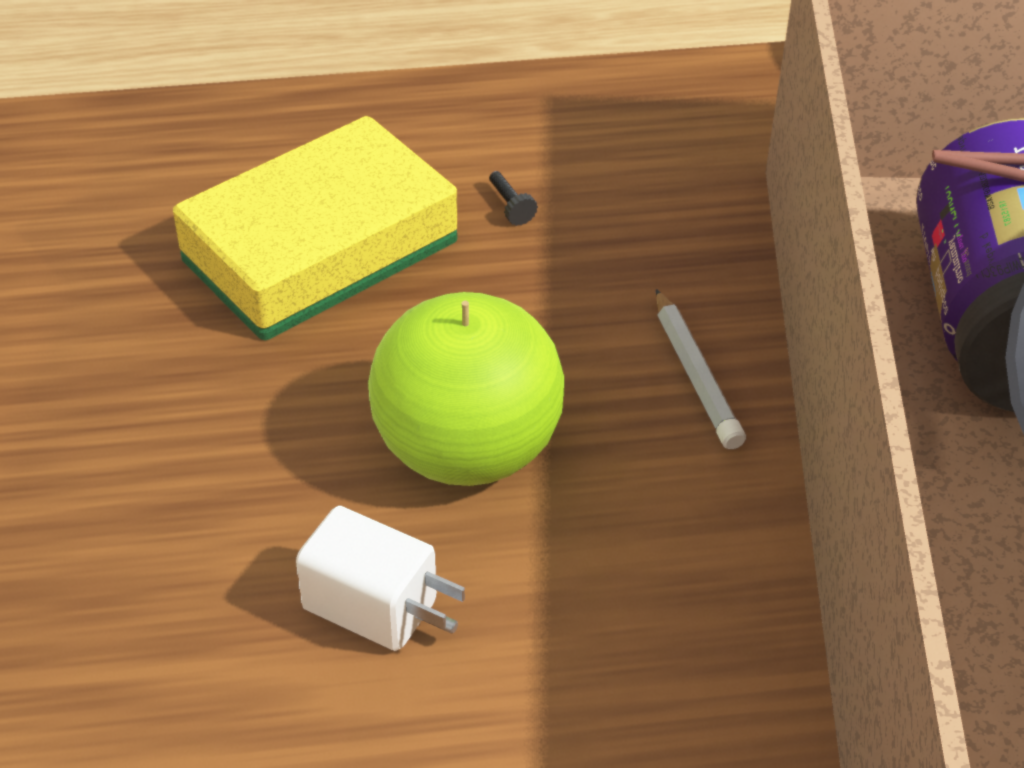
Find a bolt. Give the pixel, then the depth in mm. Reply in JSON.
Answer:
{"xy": [516, 203], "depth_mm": 725}

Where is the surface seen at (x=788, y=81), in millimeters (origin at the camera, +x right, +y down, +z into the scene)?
(114, -124, 699)

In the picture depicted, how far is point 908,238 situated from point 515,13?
1.384 m

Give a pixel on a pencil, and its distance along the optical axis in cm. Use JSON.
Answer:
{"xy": [700, 374], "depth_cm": 66.2}

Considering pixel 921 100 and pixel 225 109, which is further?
pixel 225 109

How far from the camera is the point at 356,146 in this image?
72.4 centimetres

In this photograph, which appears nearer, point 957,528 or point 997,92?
point 957,528

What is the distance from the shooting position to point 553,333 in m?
0.690

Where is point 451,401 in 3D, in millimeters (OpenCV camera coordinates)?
(-21, 6, 588)

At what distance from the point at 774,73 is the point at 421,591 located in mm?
357

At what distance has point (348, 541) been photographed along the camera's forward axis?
57.4 centimetres

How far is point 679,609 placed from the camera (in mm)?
595

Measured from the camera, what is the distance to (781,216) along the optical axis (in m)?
0.711

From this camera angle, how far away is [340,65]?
1.971 m

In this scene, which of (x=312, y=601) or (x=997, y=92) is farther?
(x=997, y=92)

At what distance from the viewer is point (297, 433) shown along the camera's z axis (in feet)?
2.136

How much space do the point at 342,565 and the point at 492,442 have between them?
6.9 cm

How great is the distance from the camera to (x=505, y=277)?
71.3 centimetres

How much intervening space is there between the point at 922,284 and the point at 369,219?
0.231 metres
